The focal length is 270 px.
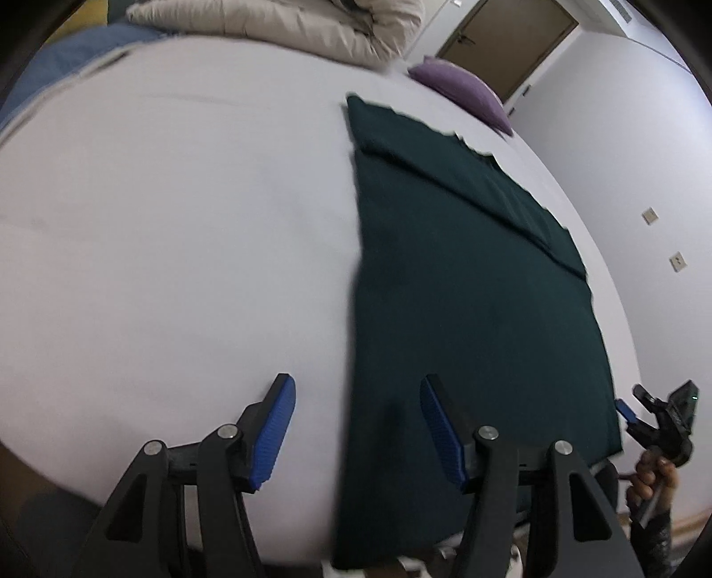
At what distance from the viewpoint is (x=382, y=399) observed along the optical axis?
144 millimetres

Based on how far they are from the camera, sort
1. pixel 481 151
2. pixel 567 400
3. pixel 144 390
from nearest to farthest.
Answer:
pixel 144 390
pixel 567 400
pixel 481 151

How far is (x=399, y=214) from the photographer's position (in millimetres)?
224

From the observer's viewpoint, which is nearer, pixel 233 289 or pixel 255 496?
pixel 255 496

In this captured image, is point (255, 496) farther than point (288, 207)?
No

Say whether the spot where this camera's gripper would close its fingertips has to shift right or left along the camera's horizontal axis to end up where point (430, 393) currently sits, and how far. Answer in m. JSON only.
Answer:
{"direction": "right", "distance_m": 0.033}

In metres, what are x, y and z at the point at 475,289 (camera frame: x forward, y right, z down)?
(0.221, 0.104, -0.015)

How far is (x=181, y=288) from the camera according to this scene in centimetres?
12.7

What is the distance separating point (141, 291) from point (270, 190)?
4.64 inches

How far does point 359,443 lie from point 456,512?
3.28 inches

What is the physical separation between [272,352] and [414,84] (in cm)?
88.0

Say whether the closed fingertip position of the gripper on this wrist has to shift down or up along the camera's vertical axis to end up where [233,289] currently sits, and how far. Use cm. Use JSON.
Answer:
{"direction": "up", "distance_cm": 4.5}

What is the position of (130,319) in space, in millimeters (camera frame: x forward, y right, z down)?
(107, -118, 6)

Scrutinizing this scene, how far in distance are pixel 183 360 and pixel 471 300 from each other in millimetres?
208

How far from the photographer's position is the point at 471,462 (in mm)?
67

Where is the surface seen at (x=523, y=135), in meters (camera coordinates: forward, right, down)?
(1.770, 1.537, -1.575)

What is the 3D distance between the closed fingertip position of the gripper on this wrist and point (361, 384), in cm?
1.6

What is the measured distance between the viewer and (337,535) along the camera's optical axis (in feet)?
0.339

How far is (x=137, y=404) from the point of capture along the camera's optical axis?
0.303ft

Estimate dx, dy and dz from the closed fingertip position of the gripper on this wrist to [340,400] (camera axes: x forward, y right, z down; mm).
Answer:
(8, -8, 15)

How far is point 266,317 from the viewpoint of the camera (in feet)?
0.466

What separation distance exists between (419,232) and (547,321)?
19.4cm

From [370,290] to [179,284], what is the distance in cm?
11.6

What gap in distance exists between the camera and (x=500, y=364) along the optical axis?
194 mm

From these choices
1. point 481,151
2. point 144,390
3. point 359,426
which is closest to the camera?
point 144,390

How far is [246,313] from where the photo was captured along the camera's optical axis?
13.8 cm

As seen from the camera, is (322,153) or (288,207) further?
(322,153)
